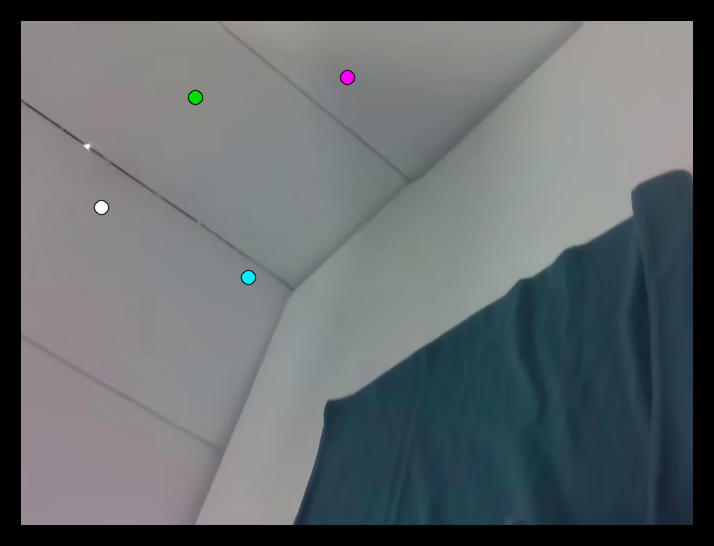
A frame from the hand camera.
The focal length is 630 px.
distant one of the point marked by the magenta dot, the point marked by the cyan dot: point marked by the cyan dot
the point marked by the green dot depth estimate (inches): 42.8
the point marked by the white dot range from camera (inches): 46.8
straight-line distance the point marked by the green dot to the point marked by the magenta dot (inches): 10.9
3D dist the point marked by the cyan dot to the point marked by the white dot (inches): 12.0
